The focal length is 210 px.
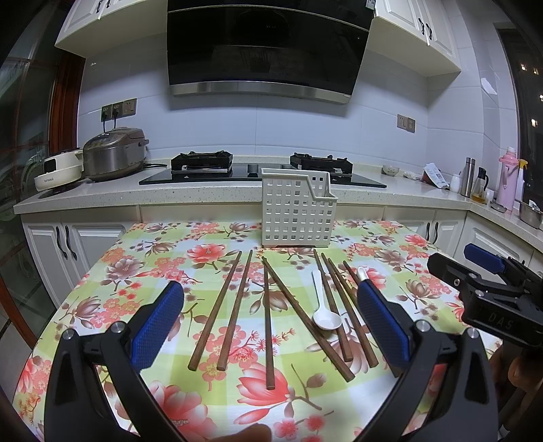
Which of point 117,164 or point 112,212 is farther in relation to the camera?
point 117,164

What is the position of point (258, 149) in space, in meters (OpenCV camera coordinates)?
(-0.065, -0.388, 1.042)

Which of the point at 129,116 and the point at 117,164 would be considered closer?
the point at 117,164

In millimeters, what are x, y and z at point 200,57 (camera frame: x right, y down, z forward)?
(-313, -738, 671)

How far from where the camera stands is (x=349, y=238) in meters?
0.475

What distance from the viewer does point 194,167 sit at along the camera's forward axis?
2.224 feet

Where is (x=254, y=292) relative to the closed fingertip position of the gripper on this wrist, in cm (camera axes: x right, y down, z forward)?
(-2.3, 6.3, 15.9)

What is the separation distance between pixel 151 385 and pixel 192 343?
0.072 meters

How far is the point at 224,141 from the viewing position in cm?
100.2

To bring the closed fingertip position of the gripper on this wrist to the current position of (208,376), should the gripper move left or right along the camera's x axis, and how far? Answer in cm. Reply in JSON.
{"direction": "left", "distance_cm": 6.0}

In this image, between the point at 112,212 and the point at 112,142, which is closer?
the point at 112,212

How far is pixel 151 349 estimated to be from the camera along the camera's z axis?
6.8 centimetres

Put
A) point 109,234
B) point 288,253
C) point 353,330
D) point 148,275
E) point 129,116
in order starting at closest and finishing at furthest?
point 353,330 < point 148,275 < point 288,253 < point 109,234 < point 129,116

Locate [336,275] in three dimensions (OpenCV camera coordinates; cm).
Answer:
(11.0, 8.6, 33.2)

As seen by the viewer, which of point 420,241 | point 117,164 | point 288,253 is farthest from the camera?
point 117,164

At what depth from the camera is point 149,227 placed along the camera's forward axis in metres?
0.482

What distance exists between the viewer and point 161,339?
0.079 meters

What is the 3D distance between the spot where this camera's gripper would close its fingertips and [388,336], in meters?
0.080

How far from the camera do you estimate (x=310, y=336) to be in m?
0.214

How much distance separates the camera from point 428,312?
22.9 cm

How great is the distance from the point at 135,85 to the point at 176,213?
0.939 meters

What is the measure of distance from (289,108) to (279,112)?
2.45 inches

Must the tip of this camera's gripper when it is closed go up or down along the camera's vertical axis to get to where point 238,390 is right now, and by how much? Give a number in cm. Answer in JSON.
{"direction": "down", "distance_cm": 11.9}

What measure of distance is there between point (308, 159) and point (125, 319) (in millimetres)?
708

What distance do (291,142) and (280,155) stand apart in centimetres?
9.5

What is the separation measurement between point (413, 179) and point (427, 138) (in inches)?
15.75

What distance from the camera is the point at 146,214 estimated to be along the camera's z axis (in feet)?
1.655
